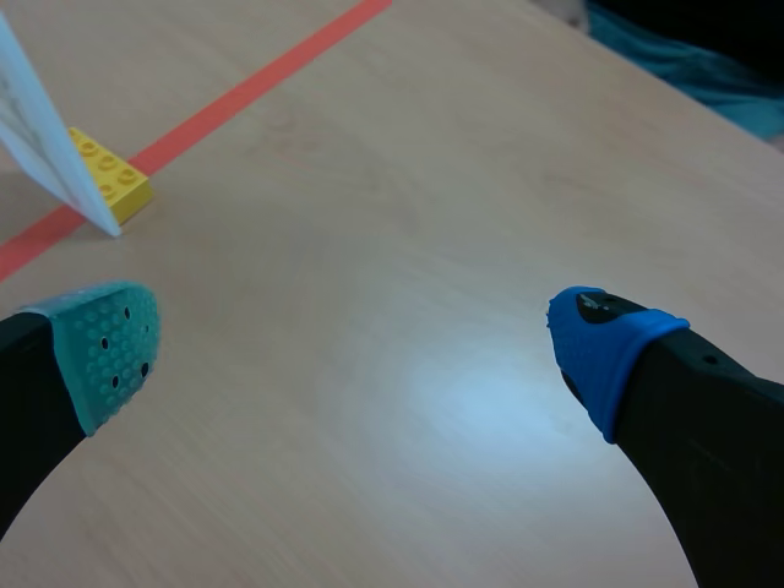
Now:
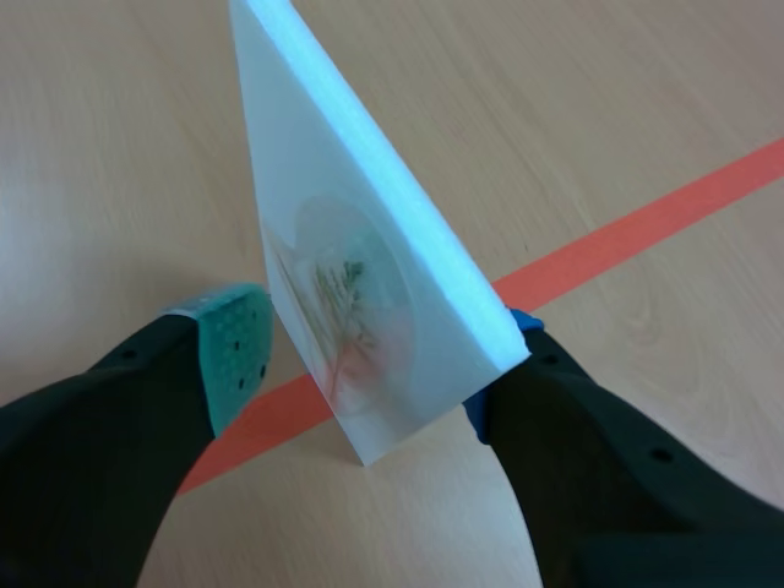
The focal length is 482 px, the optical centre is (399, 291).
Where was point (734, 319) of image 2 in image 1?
[349, 102]
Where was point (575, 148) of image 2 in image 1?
[228, 35]
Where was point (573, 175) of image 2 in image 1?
[230, 51]
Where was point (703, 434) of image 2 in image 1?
[337, 164]
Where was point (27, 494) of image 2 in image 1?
on the gripper
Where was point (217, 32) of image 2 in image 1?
out of view
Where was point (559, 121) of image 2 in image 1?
[214, 22]
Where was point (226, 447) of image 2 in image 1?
[27, 253]
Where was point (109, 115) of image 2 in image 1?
out of view
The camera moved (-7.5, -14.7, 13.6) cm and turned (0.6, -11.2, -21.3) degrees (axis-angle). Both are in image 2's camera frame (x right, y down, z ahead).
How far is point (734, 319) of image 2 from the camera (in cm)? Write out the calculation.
Same point in image 1: (349, 102)
Lens distortion: small
Without the rotation = (349, 102) rotated by (-0.6, 11.2, 21.3) degrees = (513, 117)
Disparity in x = 513 - 734 = -221 px
Pixels from centre = 513 - 399 = 114 px
Depth = (focal length × move right - pixels from centre × move ahead) / disparity = (482 × (-7.5) - 114 × 13.6) / (-221) = (-3615 - 1550.4) / (-221) = -5165.4 / (-221) = 23.4 cm
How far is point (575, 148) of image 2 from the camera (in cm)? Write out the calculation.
Same point in image 1: (228, 35)
Lens distortion: small
Without the rotation = (228, 35) rotated by (-0.6, 11.2, 21.3) degrees = (425, 23)
Disparity in x = 425 - 575 = -150 px
Pixels from centre = 425 - 399 = 26 px
Depth = (focal length × move right - pixels from centre × move ahead) / disparity = (482 × (-7.5) - 26 × 13.6) / (-150) = (-3615 - 353.6) / (-150) = -3968.6 / (-150) = 26.5 cm
